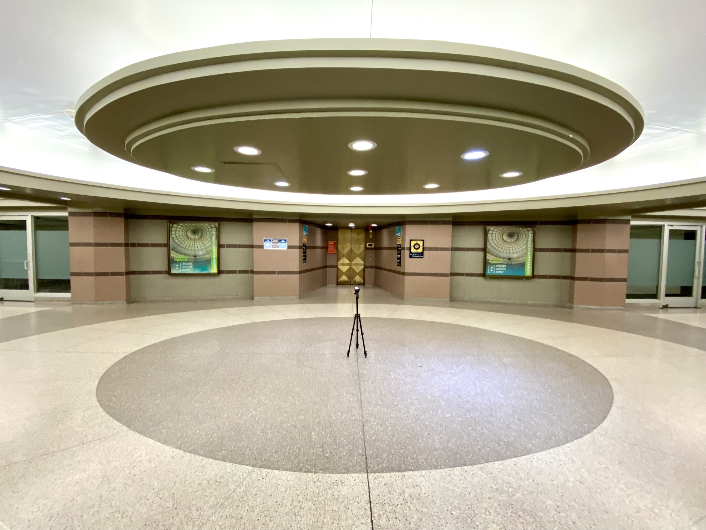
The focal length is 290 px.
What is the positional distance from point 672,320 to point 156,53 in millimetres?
12647

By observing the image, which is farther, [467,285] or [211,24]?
[467,285]

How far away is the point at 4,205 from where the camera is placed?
9.45 meters

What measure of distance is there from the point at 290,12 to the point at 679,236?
14294 millimetres

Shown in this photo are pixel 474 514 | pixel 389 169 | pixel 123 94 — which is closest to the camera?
pixel 474 514

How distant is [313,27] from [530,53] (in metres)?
2.38

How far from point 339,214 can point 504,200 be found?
16.7ft

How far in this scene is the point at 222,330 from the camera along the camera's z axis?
6340 mm

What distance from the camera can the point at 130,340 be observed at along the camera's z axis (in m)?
5.56

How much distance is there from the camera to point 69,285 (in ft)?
33.4

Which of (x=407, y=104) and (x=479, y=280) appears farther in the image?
(x=479, y=280)

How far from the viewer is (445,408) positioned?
3.22 m

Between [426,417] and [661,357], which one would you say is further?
[661,357]

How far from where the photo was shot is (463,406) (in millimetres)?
3268

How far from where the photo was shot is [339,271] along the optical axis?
15016 millimetres

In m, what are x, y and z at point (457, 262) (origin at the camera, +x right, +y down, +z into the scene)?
(3.81, -0.11, 10.68)

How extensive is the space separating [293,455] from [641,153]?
8.17 m

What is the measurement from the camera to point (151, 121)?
3.15 meters

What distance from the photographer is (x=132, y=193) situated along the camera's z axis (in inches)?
292

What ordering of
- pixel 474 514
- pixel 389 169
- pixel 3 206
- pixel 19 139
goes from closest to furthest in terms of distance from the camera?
pixel 474 514 < pixel 389 169 < pixel 19 139 < pixel 3 206

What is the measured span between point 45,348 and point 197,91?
216 inches

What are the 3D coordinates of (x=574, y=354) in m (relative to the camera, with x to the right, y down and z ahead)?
(3.88, 1.56, 5.10)

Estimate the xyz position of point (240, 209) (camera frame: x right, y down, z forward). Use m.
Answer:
(-3.47, -1.70, 8.95)
